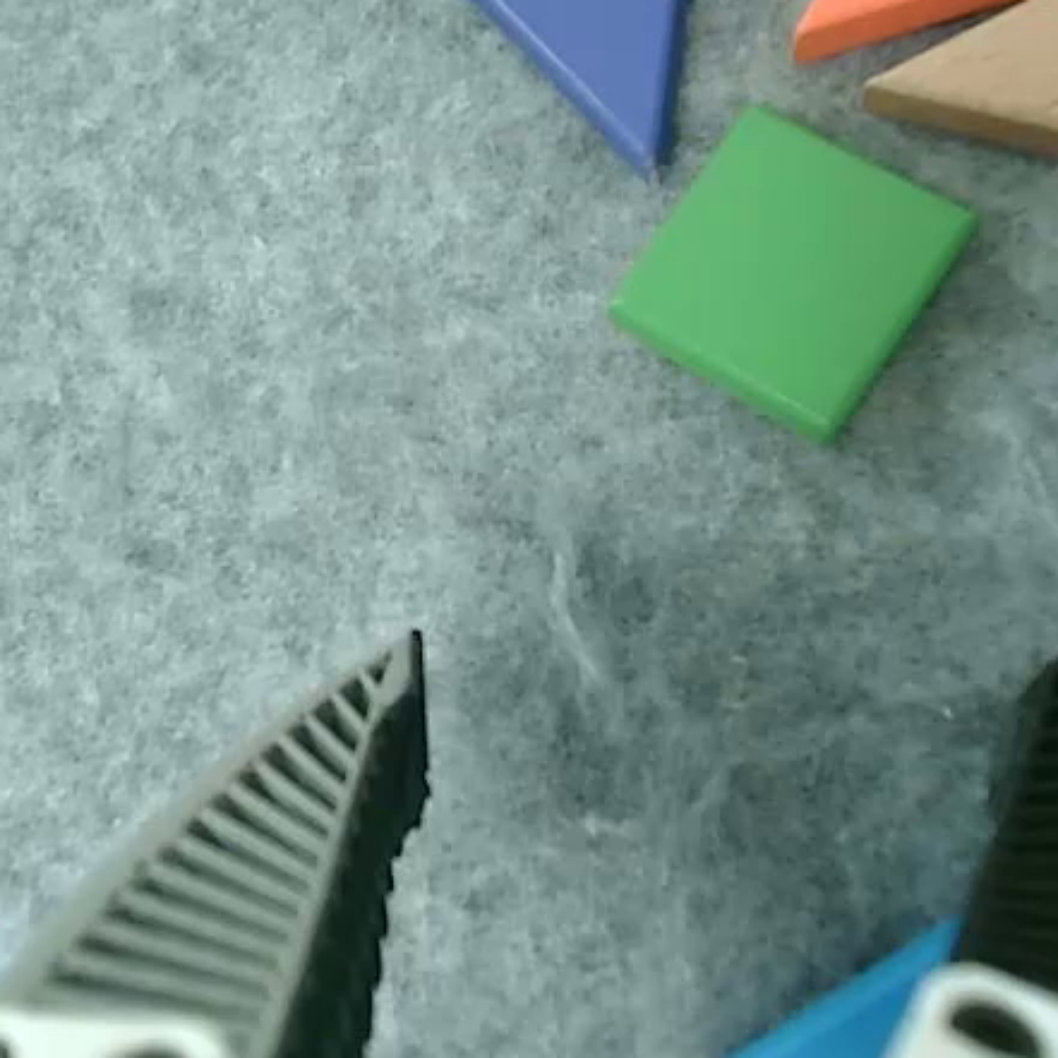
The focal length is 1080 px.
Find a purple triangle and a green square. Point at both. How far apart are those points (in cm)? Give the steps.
Purple triangle: pixel (593, 15), depth ≈ 15.7 cm
Green square: pixel (792, 267), depth ≈ 14.3 cm
Offset across the image ≈ 4.7 cm
Depth offset = 15.7 - 14.3 = 1.4 cm
Straight-line distance = √(offset across the image² + depth offset²) = √(4.7² + 1.4²) = 4.9 cm
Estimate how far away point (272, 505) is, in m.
0.167
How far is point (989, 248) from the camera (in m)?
0.147
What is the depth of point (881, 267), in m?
0.140
